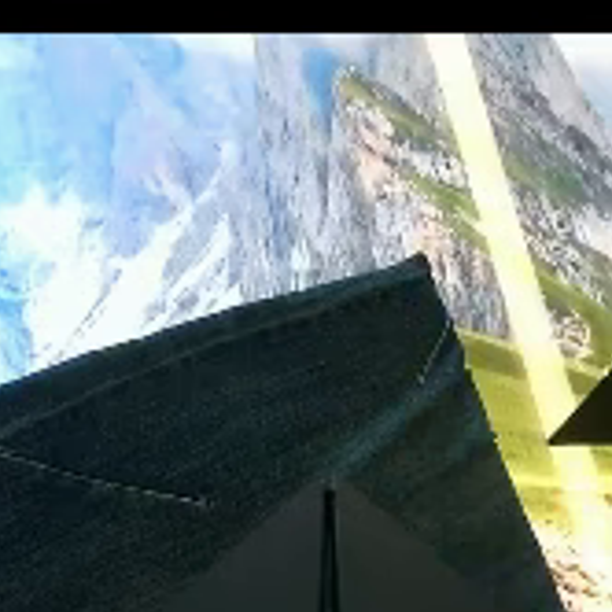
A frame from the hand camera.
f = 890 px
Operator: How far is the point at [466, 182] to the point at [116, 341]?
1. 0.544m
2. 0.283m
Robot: 2.
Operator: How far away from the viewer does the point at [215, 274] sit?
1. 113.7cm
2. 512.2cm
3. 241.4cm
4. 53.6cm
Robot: 4.
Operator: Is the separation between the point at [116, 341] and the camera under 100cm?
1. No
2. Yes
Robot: 2.
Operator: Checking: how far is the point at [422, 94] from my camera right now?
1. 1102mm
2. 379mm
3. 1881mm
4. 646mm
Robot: 4.
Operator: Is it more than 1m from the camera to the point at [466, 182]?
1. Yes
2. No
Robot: 2.
